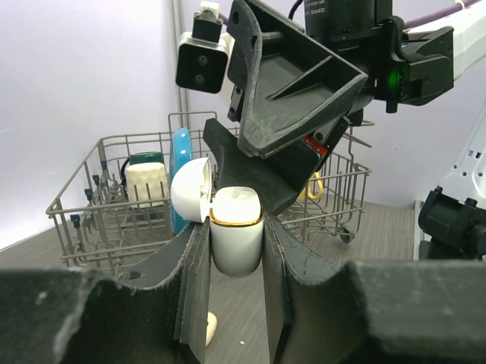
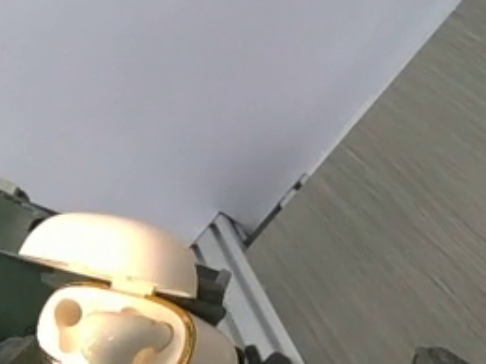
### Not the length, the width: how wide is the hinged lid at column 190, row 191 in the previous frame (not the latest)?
1.8 cm

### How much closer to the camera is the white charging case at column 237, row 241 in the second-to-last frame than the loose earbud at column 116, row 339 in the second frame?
4.4 cm

